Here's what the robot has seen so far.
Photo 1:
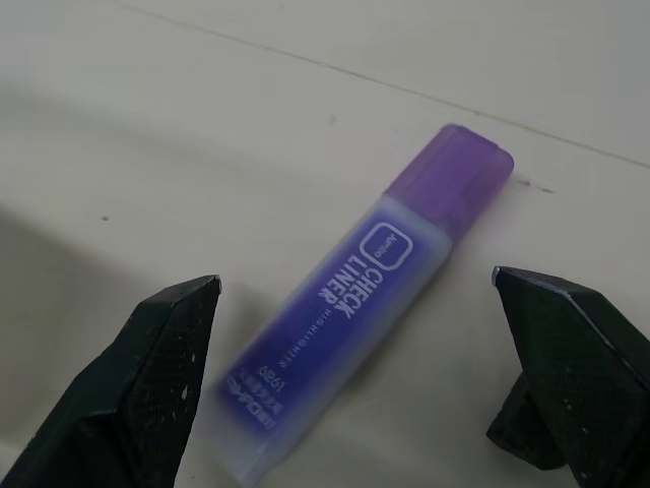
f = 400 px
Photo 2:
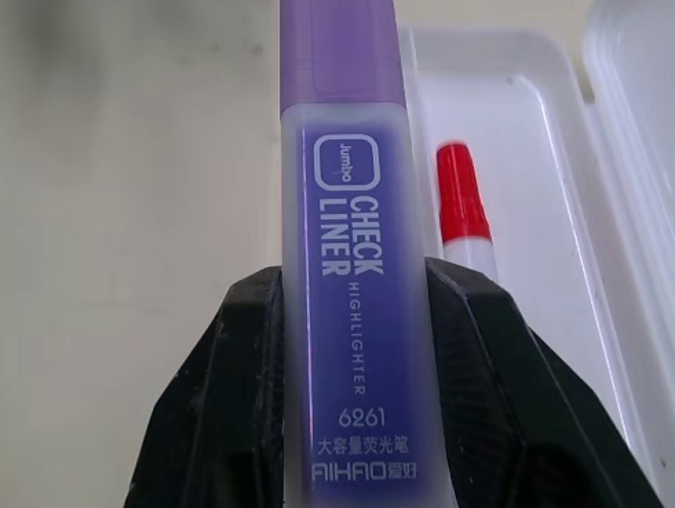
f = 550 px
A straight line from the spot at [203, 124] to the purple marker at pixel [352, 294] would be 11cm long.
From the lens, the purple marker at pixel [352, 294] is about 9cm away.
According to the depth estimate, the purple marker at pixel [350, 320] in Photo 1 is 10cm from the camera.
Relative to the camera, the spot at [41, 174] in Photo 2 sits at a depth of 16cm.
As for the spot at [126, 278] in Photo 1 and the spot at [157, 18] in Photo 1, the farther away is the spot at [157, 18] in Photo 1.
